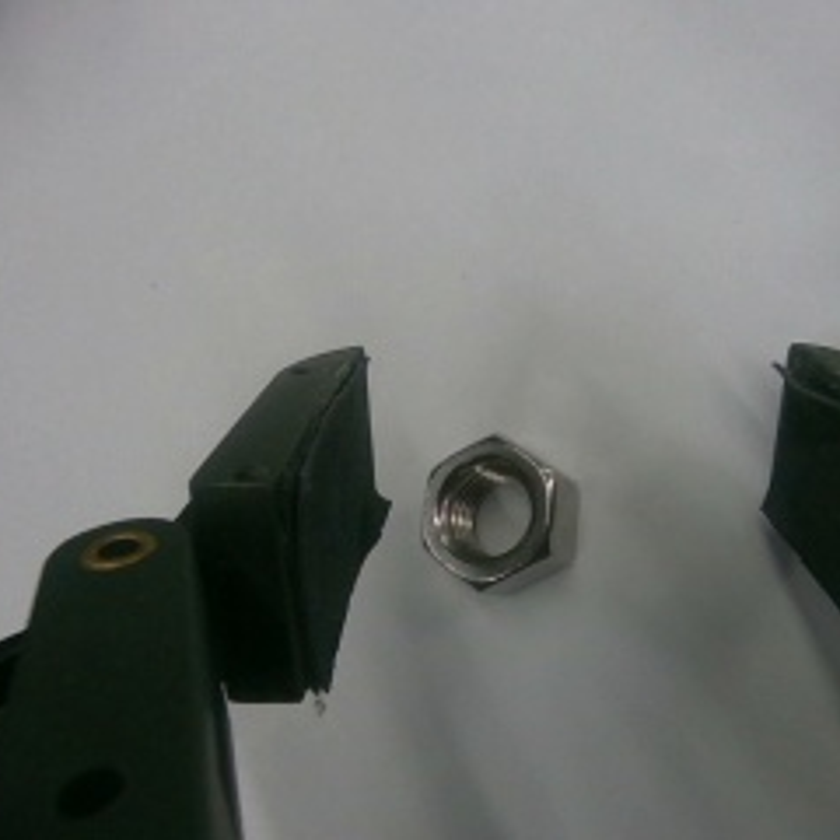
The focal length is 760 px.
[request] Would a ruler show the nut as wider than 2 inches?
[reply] No
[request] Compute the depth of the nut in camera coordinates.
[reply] 4.3 inches
